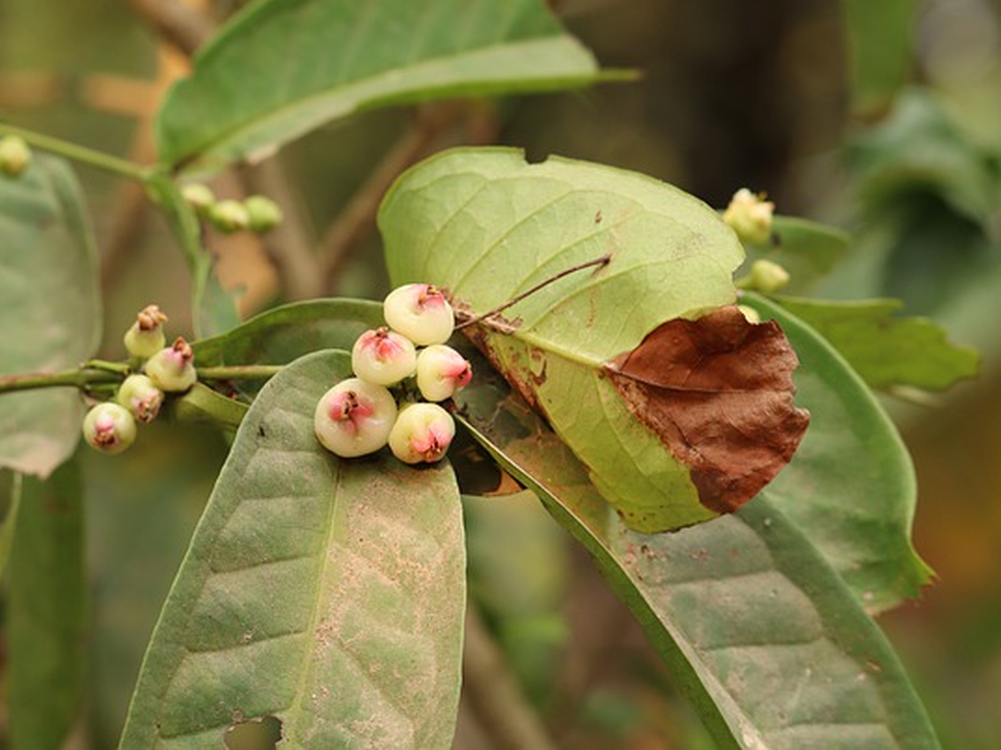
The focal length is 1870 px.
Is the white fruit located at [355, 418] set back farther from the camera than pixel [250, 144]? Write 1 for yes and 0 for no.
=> 0
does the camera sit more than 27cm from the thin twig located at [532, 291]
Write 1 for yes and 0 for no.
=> 0
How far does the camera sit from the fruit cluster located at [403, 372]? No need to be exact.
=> 21cm.
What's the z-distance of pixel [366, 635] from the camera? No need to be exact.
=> 20cm.
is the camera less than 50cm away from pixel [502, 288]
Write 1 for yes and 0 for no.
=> 1
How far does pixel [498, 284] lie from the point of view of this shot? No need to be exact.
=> 22cm.
